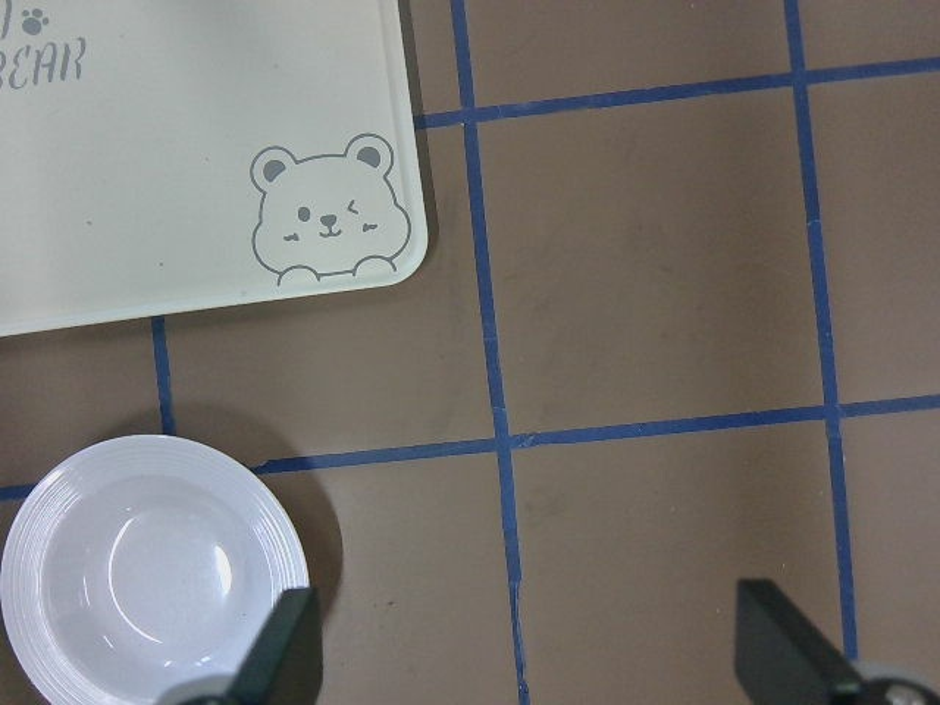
> Lateral shift needed to align the end effector with the white round plate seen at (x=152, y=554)? Use a full sentence.
The lateral offset of the white round plate from the gripper fingertips is 25.0 centimeters left.
> Determine the axial distance between the fingertips and the white round plate. Use a full sentence.
In the pointing direction, the distance still to close between the jaws and the white round plate is 33.0 centimeters.
